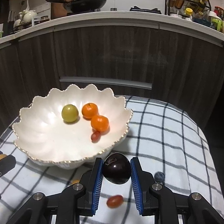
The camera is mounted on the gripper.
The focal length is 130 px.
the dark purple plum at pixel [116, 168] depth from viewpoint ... 10.1 cm
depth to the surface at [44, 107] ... 36.4 cm
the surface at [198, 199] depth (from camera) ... 5.0 cm
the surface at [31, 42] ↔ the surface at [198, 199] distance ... 104.1 cm
